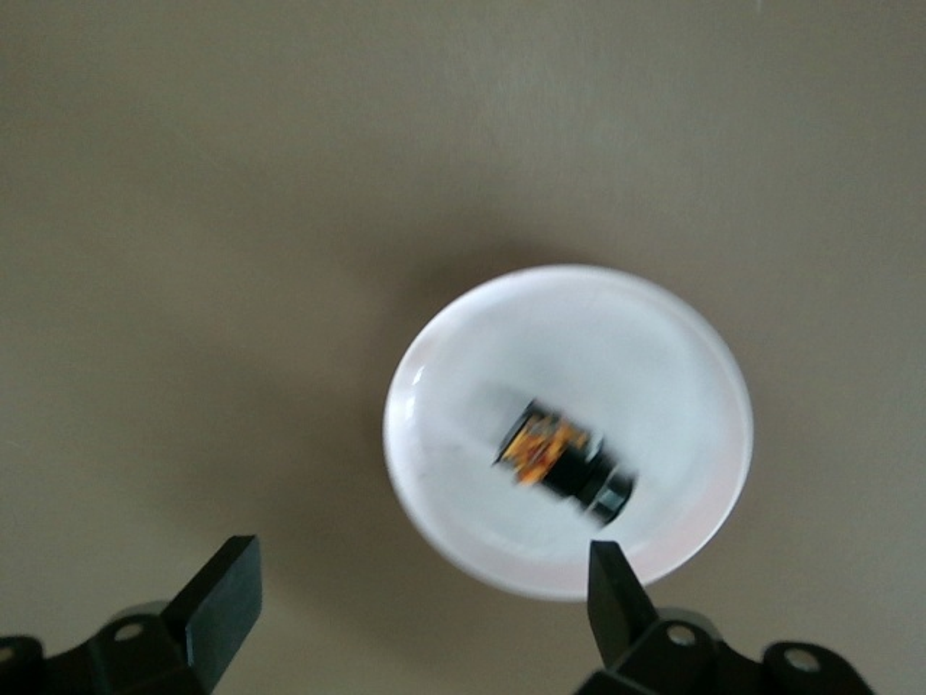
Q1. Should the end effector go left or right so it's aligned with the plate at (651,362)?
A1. right

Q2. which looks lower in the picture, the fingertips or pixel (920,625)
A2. pixel (920,625)

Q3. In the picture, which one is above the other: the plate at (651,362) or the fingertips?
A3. the plate at (651,362)

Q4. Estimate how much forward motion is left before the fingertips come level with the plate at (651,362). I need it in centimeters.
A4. 12.1 cm

